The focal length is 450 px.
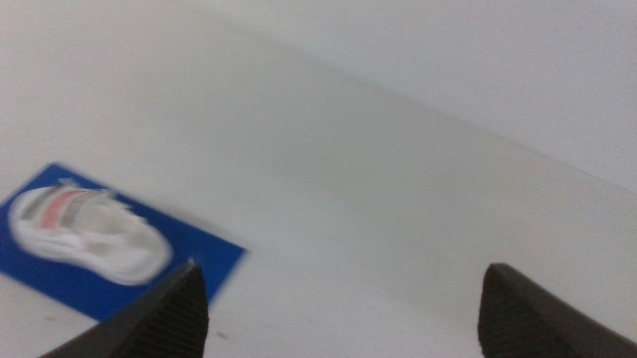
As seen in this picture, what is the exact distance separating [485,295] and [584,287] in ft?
1.209

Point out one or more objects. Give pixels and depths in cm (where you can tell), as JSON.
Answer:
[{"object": "mat", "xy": [200, 261]}, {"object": "shoe", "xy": [85, 237], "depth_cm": 31.9}]

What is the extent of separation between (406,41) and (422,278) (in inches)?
10.40

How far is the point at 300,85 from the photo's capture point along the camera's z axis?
53.9 cm

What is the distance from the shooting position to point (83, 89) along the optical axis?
0.476 m

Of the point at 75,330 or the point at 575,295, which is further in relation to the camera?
the point at 575,295

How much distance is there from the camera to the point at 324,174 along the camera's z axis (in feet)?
1.486

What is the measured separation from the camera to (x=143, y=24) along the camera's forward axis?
566mm

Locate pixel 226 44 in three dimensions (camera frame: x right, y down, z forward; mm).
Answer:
(-108, -173, 568)

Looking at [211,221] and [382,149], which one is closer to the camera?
[211,221]

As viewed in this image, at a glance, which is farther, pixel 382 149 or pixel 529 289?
pixel 382 149

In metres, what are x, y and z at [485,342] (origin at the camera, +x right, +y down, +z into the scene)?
(0.044, 0.041, 0.115)

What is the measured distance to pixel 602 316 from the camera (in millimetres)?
394

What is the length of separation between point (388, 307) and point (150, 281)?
0.189 m

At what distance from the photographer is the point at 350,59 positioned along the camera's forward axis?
0.549m

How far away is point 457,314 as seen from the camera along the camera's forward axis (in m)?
0.375

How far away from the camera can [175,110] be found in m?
0.478

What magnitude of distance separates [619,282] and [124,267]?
17.10 inches
